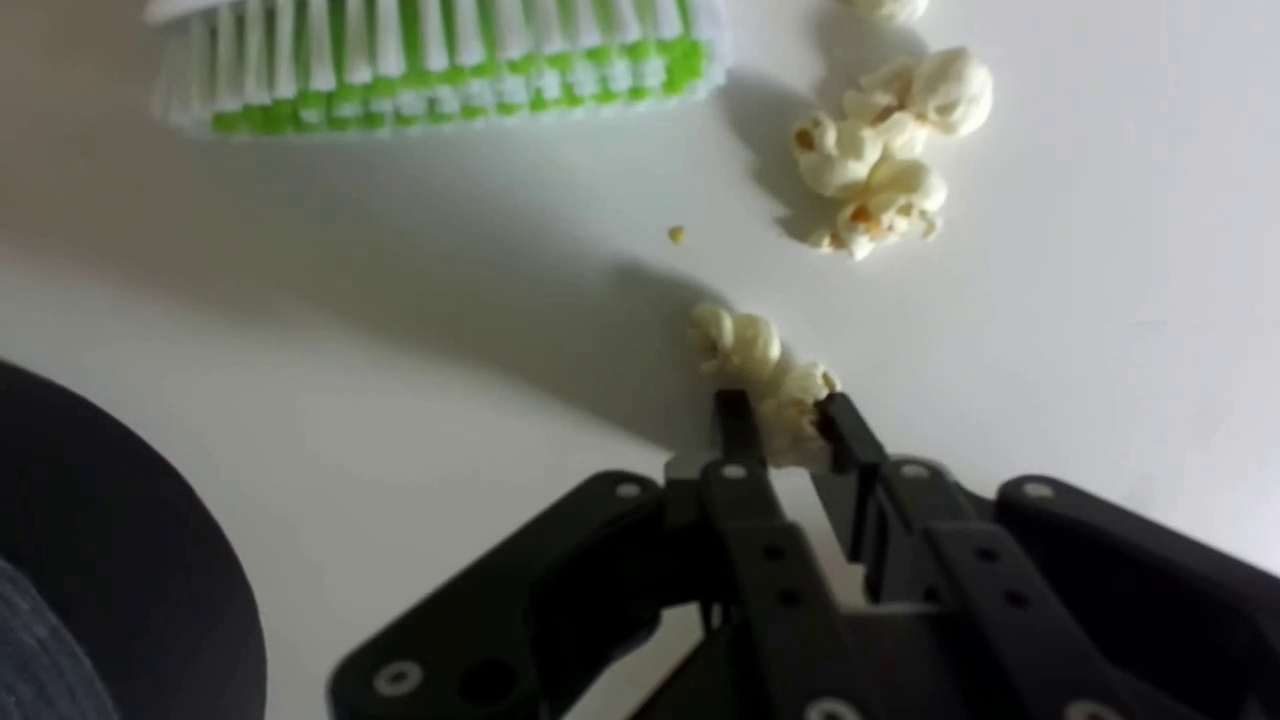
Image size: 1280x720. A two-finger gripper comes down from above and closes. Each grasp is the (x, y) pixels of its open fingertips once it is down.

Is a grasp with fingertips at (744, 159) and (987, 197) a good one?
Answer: Yes

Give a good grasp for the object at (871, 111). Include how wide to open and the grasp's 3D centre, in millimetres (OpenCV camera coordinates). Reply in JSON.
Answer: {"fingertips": [[707, 159], [1065, 98]], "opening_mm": 77, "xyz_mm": [51, -50, 157]}

